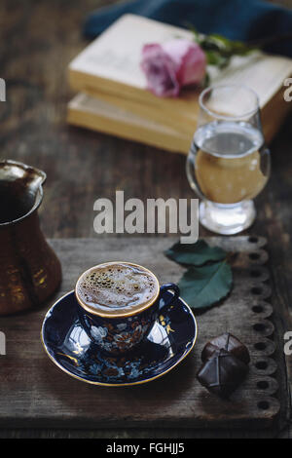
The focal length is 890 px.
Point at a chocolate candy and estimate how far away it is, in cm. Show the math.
Location: (223, 364)
Opposite edges: (216, 394), (232, 334)
Span in the image = sqrt((232 - 216)^2 + (394 - 334)^2) = 62 px
Actual span: about 4.2 cm
Depth = focal length * actual span / span in the image = 890 * 4.2 / 62 = 60.3 cm
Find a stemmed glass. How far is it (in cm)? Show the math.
Location: (228, 159)
Opposite edges: (226, 233), (230, 85)
Span in the image = sqrt((230 - 226)^2 + (233 - 85)^2) = 148 px
Actual span: about 12.7 cm
Depth = focal length * actual span / span in the image = 890 * 12.7 / 148 = 76.4 cm
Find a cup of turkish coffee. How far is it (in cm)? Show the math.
Location: (121, 304)
Opposite edges: (81, 323), (173, 284)
Span in the image = sqrt((173 - 81)^2 + (323 - 284)^2) = 100 px
Actual span: about 7.0 cm
Depth = focal length * actual span / span in the image = 890 * 7.0 / 100 = 62.3 cm
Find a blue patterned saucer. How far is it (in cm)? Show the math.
Location: (123, 365)
Opposite edges: (43, 344), (193, 346)
Span in the image = sqrt((193 - 43)^2 + (346 - 344)^2) = 150 px
Actual span: about 10.8 cm
Depth = focal length * actual span / span in the image = 890 * 10.8 / 150 = 64.1 cm
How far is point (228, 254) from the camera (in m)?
0.742
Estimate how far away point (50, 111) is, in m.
0.971
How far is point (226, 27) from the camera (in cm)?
103.2
